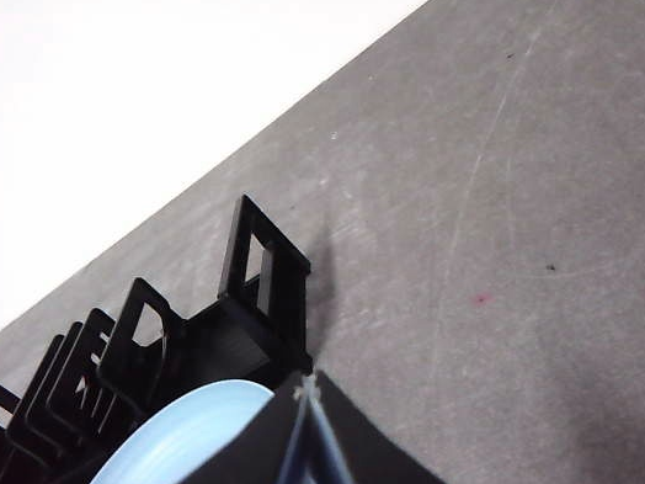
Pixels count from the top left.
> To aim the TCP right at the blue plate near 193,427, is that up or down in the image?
down
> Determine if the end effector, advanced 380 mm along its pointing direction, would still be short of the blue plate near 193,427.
no
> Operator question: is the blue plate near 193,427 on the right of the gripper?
no
